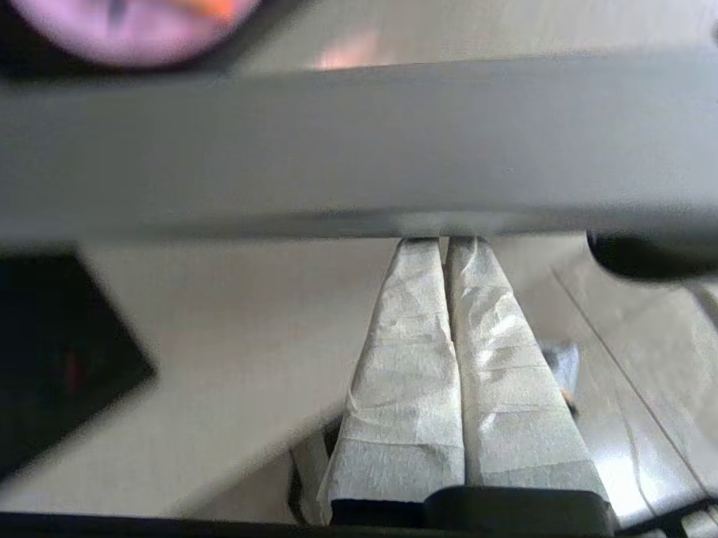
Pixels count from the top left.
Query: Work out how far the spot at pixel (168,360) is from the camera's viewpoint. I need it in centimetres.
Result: 42 centimetres
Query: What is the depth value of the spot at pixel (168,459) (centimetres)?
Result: 43 centimetres
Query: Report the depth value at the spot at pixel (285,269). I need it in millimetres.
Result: 398 millimetres
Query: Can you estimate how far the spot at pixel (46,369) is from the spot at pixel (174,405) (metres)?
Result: 0.12 metres
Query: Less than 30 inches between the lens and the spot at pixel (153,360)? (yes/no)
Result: Yes
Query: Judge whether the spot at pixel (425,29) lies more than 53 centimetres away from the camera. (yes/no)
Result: No
